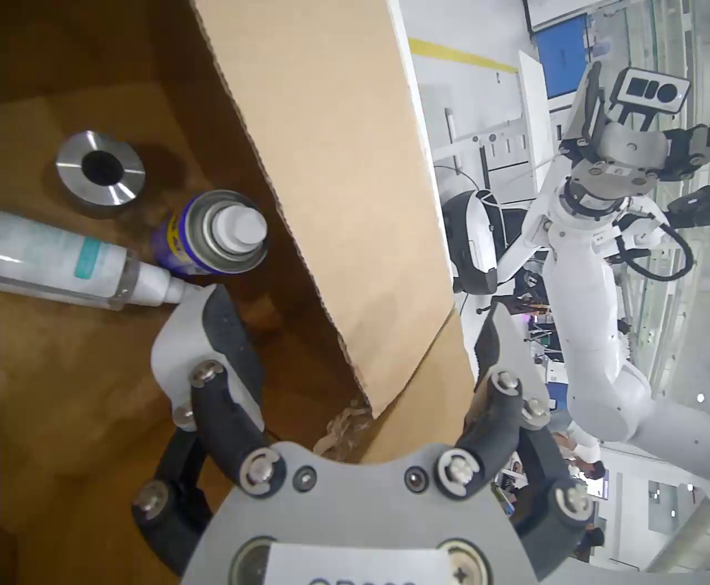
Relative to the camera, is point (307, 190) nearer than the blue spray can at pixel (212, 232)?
yes
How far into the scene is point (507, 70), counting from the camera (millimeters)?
3171 mm.
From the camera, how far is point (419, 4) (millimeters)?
About 1640 mm from the camera.
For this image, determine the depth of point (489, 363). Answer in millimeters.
It's about 95 mm away.
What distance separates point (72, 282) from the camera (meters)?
Depth: 0.128 m.
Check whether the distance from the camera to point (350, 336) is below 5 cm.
no
